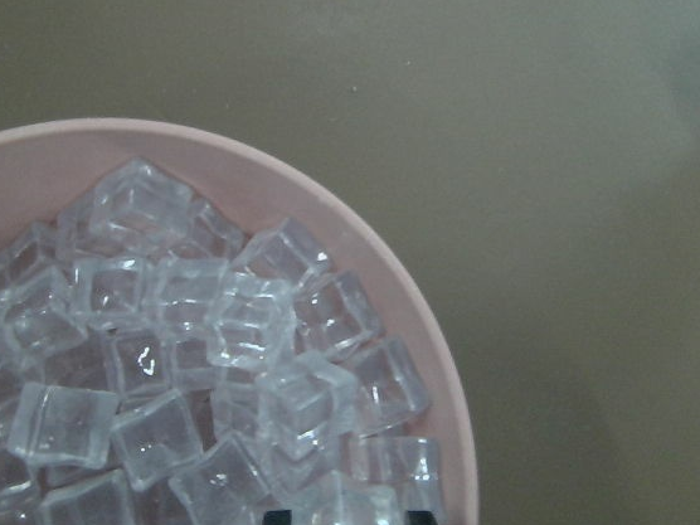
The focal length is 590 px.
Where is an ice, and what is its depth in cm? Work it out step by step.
Location: (62, 423)
Edge pixels: (14, 421), (109, 433)
Size in pixels = sqrt((109 - 14)**2 + (433 - 421)**2) = 96 px
Actual size ~ 2.8 cm
Depth = focal length * actual size / size in pixels = 590 * 2.8 / 96 = 17.2 cm
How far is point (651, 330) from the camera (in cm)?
28.4
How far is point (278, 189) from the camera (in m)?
0.180
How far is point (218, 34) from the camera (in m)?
0.287
